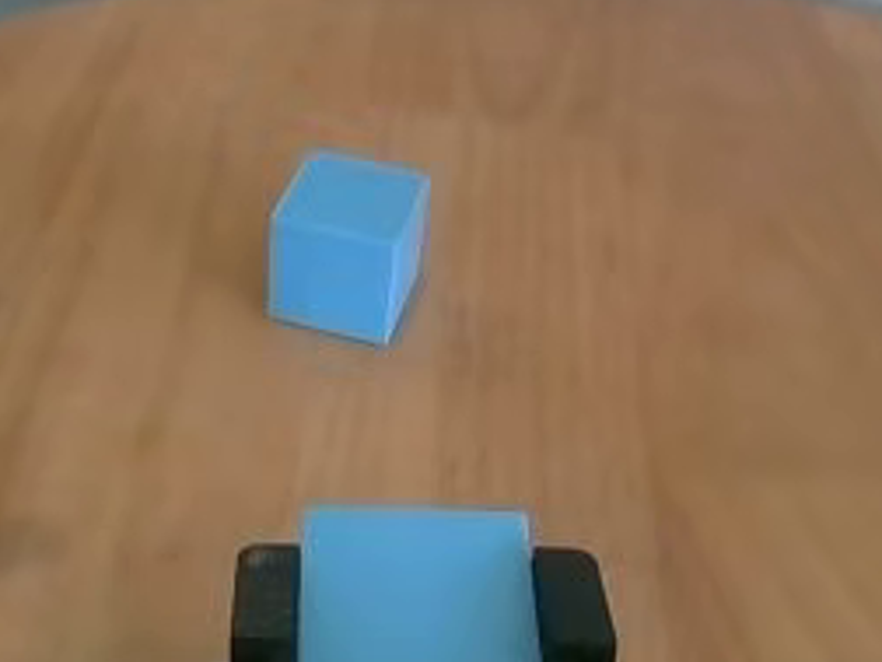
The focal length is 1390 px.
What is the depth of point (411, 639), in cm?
16.5
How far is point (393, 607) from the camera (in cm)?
16.8
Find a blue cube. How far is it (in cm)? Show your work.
Pixel: (355, 215)
Edges: (329, 330), (361, 161)
Apparent size = √((361 - 329)² + (330 - 161)²) = 172 px
True size ≈ 4.1 cm
Distance = focal length · true size / apparent size = 1390 · 4.1 / 172 = 33.1 cm
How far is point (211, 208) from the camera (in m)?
0.368
